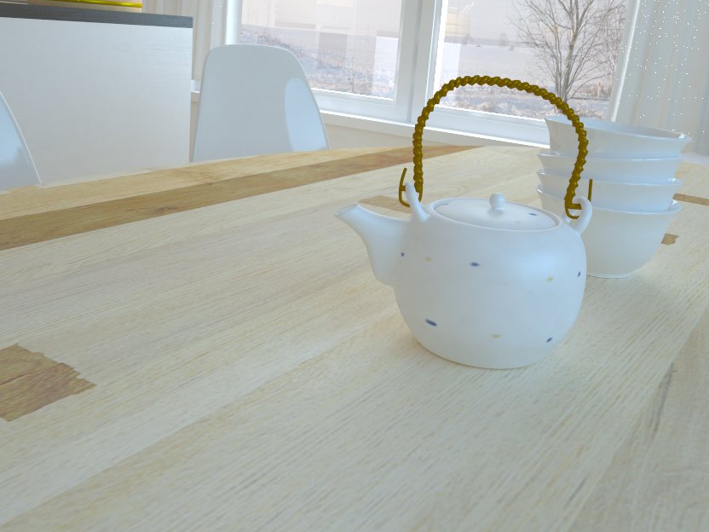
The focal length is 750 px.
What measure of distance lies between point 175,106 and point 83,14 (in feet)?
1.62

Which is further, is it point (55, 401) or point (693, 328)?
point (693, 328)

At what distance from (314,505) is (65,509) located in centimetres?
12

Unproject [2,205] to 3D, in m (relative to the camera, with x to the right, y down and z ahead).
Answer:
(-0.42, -0.07, 0.89)

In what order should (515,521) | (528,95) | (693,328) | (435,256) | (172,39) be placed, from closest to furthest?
(515,521) → (435,256) → (693,328) → (172,39) → (528,95)

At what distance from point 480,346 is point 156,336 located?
241mm

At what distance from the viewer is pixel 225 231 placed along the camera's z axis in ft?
2.82

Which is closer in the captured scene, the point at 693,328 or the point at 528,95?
the point at 693,328

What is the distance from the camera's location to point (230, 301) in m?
0.66

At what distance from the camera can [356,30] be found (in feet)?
11.7

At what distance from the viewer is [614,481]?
1.44ft

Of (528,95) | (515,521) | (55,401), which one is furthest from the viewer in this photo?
(528,95)

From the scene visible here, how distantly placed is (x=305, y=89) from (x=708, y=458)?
5.21 feet

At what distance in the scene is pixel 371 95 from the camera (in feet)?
11.8

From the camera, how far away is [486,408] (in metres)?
0.51

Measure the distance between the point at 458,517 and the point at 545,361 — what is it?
0.73 ft

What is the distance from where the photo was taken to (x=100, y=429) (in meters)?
0.45

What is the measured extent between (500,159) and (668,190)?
30.5 inches

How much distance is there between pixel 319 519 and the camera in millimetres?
386

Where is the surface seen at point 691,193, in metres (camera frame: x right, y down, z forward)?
(0.59, -0.13, 1.32)

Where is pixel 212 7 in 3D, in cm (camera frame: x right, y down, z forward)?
(-72, -132, 376)

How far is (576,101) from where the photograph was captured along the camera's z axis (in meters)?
3.07

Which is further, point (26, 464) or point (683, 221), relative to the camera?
point (683, 221)
